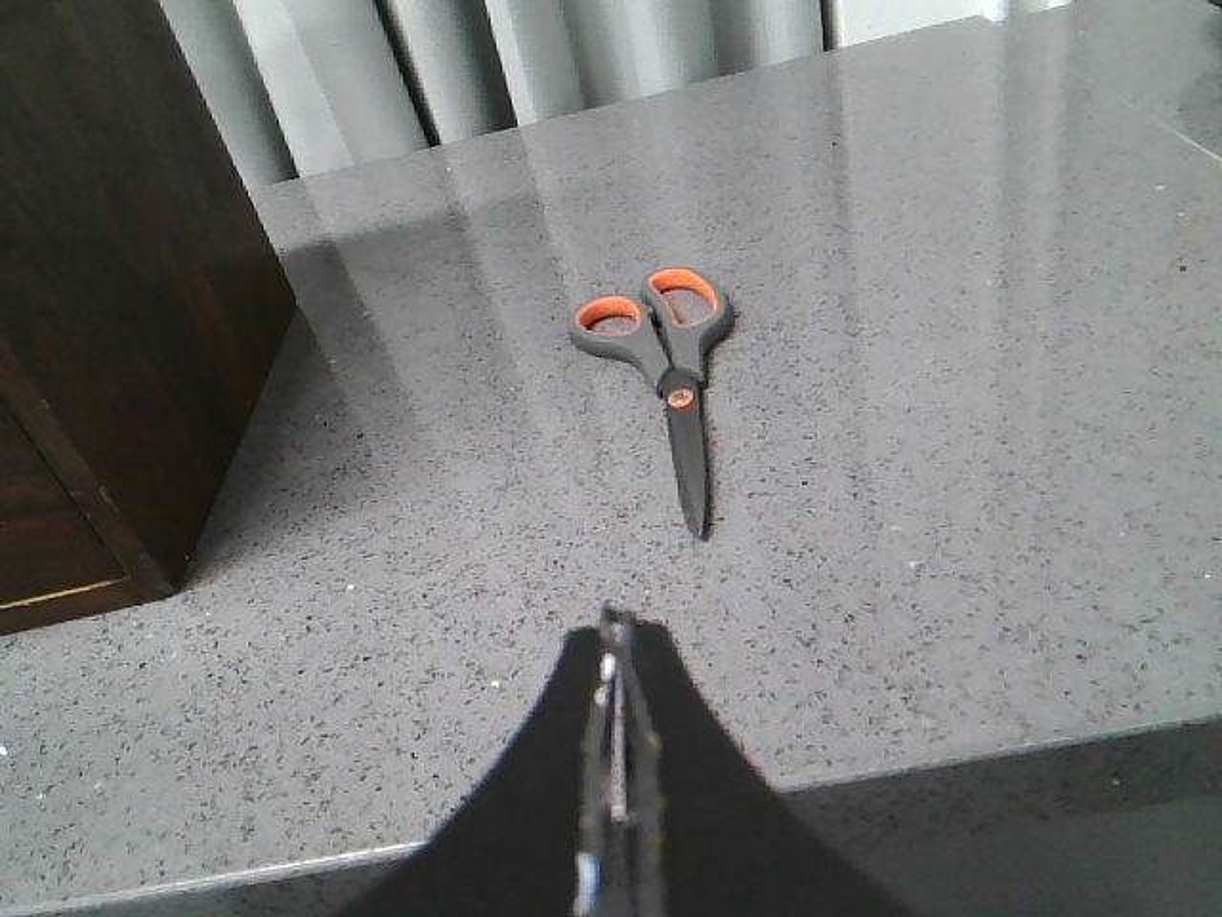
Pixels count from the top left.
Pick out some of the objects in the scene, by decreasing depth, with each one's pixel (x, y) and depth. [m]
1. gray and orange scissors: [667, 333]; 0.444 m
2. dark brown wooden box: [146, 302]; 0.392 m

